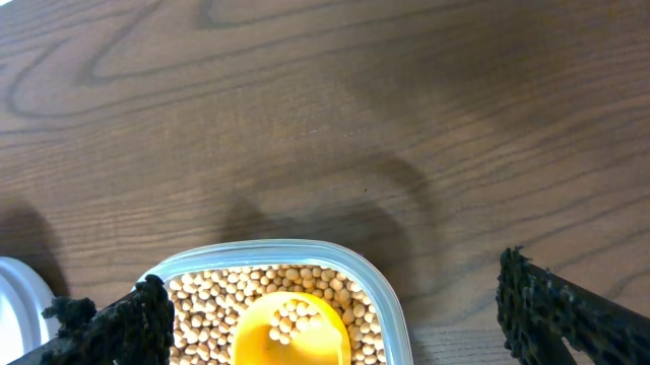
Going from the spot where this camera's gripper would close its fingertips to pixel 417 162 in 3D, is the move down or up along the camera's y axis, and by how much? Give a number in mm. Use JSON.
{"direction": "up", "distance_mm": 47}

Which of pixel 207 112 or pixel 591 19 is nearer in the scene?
pixel 591 19

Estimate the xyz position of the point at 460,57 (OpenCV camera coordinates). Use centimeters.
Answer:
(9.0, -8.0, 21.2)

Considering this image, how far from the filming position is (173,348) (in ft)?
0.646

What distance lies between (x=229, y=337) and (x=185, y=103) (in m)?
0.184

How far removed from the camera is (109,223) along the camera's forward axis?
0.961 ft

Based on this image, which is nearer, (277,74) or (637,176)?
(637,176)

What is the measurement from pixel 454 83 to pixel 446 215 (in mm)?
86

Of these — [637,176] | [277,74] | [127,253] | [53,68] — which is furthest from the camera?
[53,68]

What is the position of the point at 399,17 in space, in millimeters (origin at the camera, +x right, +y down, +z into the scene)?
(53, -112, 225)

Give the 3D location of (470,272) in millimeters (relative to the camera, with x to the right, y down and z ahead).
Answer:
(93, 58, 206)

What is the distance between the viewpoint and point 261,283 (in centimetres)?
20.4

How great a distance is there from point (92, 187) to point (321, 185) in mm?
219

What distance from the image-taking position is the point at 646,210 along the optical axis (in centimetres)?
18.1

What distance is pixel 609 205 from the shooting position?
0.610 feet

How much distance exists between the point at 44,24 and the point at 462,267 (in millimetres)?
438

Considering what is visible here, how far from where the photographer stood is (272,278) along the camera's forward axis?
20.1 centimetres

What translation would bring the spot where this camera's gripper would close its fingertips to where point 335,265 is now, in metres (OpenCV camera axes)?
(0.007, 0.007, 0.067)

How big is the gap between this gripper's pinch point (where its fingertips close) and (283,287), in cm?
11.1

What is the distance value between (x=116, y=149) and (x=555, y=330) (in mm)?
329

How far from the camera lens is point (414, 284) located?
0.216 metres

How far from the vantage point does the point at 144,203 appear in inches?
11.10

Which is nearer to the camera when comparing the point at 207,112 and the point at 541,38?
the point at 541,38

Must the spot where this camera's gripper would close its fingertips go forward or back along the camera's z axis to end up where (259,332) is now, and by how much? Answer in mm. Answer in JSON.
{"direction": "forward", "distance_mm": 95}

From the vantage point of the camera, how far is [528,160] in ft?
0.651

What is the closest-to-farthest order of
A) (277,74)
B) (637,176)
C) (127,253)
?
1. (637,176)
2. (277,74)
3. (127,253)

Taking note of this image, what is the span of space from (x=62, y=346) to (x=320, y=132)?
0.194 metres
